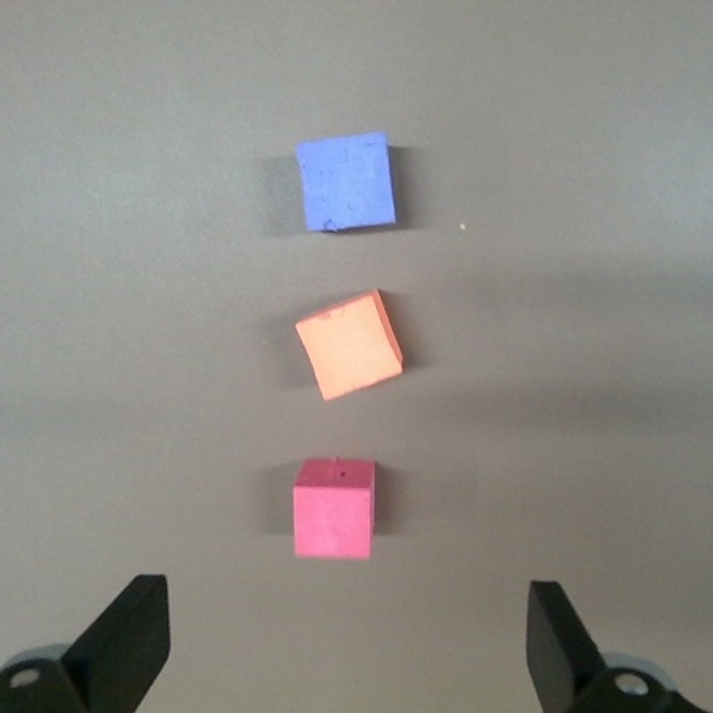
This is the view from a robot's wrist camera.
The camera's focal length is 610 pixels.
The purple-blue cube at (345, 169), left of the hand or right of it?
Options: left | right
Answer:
left
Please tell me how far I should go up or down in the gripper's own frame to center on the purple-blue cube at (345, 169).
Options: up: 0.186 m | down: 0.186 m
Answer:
up: 0.186 m
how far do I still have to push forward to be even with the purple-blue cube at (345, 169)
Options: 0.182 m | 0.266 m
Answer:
0.266 m
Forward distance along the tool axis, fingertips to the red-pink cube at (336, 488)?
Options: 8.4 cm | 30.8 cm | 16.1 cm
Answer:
30.8 cm
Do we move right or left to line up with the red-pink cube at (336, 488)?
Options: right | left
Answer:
left
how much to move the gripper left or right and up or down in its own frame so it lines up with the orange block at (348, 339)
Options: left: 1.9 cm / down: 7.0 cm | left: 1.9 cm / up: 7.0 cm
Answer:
left: 1.9 cm / up: 7.0 cm
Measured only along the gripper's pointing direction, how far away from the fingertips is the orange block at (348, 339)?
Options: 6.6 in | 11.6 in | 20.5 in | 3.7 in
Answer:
11.6 in
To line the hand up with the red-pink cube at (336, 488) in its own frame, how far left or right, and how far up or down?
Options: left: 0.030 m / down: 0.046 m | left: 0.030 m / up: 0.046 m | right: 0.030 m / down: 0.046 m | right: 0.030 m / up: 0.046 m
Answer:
left: 0.030 m / down: 0.046 m
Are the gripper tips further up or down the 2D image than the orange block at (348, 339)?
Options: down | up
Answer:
down
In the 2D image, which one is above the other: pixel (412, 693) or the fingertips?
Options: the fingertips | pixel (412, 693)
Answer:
the fingertips
